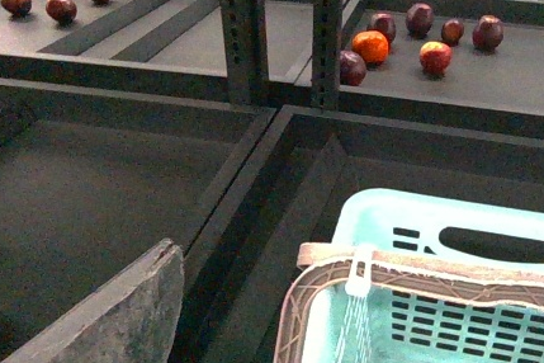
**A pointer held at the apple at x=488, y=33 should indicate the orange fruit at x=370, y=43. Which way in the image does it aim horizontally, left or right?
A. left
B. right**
A

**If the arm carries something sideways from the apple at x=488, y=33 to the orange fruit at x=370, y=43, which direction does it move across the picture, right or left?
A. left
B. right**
A

